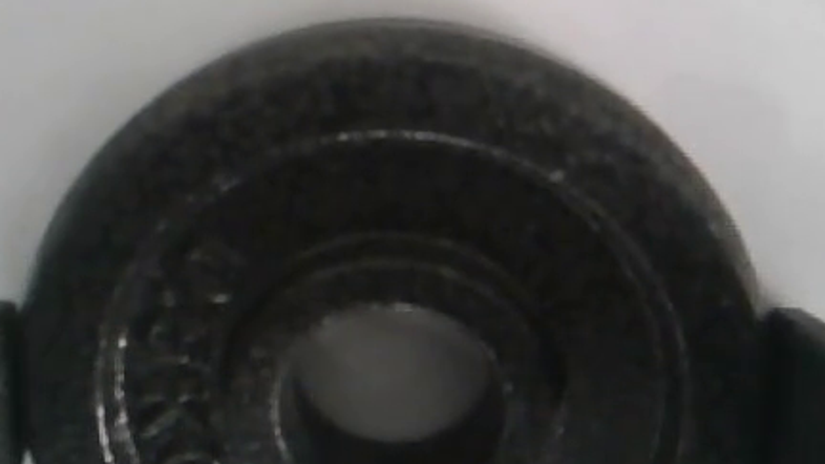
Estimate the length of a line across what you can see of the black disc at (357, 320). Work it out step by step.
Actual size ~ 8.4 cm
Opposite edges: (27, 320), (755, 320)
Size in the image = 755 - 27 = 728 px
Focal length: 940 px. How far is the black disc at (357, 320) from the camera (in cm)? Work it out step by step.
Depth = focal length * actual size / size in the image = 940 * 8.4 / 728 = 10.8 cm
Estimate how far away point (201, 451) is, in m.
0.116
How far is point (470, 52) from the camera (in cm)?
10.1
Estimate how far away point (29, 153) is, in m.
0.122
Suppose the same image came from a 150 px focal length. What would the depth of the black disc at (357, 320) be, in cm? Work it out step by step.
Depth = focal length * actual size / size in the image = 150 * 8.4 / 728 = 1.7 cm
